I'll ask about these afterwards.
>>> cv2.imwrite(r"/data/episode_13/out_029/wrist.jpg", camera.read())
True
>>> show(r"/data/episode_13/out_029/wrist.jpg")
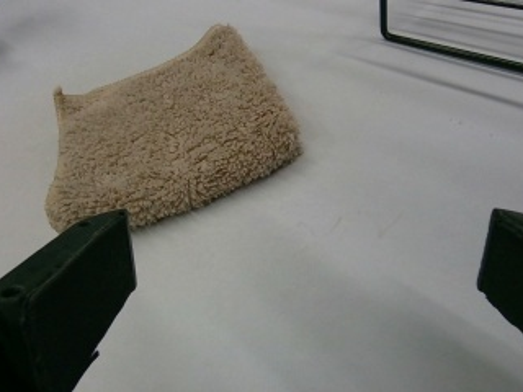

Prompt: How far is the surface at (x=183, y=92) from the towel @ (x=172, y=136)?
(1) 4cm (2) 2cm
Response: (1)

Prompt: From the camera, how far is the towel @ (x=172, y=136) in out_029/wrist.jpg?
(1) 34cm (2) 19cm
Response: (2)

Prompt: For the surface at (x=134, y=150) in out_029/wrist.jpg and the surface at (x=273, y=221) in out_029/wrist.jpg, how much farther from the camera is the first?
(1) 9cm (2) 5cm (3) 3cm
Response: (3)

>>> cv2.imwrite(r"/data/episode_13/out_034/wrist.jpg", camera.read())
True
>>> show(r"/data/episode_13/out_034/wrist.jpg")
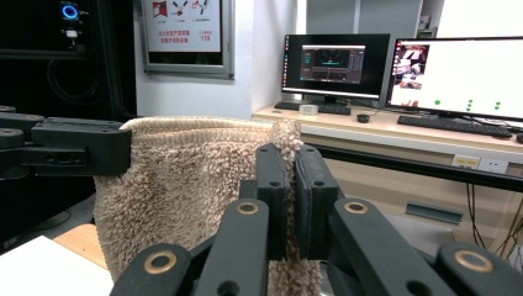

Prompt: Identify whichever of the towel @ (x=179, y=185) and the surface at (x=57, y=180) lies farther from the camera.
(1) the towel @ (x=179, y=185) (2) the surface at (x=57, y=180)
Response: (2)

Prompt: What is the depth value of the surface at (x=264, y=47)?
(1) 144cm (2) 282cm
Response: (1)

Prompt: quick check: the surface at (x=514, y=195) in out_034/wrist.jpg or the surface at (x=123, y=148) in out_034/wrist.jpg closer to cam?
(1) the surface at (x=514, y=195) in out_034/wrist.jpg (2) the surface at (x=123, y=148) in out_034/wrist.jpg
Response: (2)

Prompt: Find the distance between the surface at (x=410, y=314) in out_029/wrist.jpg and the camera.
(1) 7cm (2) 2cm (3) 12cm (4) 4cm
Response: (3)

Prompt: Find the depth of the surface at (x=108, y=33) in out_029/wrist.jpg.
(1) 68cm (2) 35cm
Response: (2)

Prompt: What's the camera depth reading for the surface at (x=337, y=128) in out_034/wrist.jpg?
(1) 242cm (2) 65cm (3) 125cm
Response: (3)

